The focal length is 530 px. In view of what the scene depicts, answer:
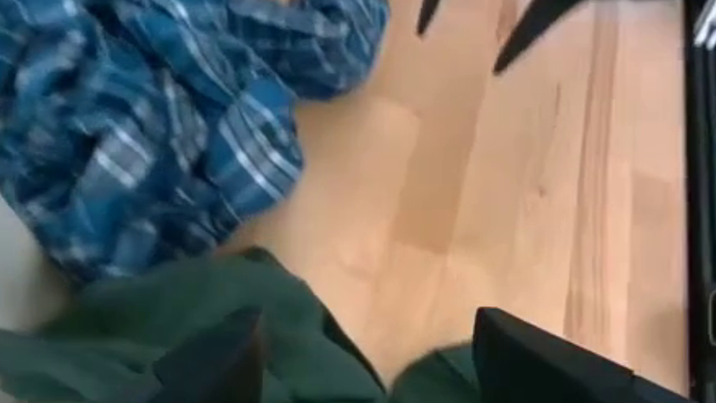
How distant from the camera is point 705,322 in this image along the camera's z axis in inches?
16.31

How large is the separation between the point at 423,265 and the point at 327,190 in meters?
0.095

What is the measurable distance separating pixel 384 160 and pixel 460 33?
0.182m

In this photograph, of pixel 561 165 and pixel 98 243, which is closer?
pixel 98 243

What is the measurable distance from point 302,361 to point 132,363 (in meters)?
0.093

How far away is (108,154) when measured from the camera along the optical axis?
31.1 cm

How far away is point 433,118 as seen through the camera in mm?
480

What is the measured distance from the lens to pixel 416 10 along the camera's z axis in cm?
55.5

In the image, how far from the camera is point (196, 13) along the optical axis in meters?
0.362

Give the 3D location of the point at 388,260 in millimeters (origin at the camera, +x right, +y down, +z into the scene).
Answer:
(22, 45, 399)

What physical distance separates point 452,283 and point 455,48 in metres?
0.248

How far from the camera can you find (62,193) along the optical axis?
1.116ft

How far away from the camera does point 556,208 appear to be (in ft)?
1.488

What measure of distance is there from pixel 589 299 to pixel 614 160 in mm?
145

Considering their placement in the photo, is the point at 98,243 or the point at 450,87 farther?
the point at 450,87

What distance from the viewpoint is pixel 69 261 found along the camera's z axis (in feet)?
0.995

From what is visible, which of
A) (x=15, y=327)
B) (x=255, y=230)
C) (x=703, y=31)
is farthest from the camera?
(x=703, y=31)

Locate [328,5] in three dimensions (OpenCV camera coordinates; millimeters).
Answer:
(-23, -148, 412)

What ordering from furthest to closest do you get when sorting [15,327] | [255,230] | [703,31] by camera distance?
[703,31], [255,230], [15,327]

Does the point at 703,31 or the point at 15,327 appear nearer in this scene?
the point at 15,327

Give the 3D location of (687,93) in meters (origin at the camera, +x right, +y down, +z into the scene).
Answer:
(0.319, -0.103, 0.554)

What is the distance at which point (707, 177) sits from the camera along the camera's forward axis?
1.608 ft

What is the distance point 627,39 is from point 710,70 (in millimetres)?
82
